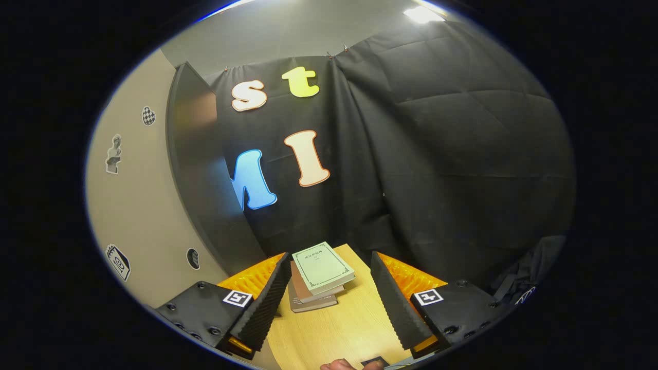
Input: Could you estimate how far pixel x=288, y=308 is from the camera? Report lengths in millimeters. Number only.
Output: 363
Input: Could you estimate how far pixel x=461, y=162 is from the camera? Report lengths in millimeters. Number only.
Output: 403
Input: Could you estimate how far pixel x=302, y=181 is from the camera? Report lengths in millimeters. Number only.
Output: 663
Input: Could you estimate how far pixel x=376, y=133 is from the camera? Report lengths in millimeters. Number only.
Output: 620
Input: Could you estimate how far pixel x=358, y=210 is from the camera? Report lengths in millimeters. Number only.
Output: 708
Input: Could you estimate how far pixel x=387, y=248 is from the camera? Report lengths in millimeters. Number only.
Output: 692
Input: How much distance lies between pixel x=464, y=199 and pixel x=302, y=181, point to point? Report lengths in millimeters. Number only.
Output: 625
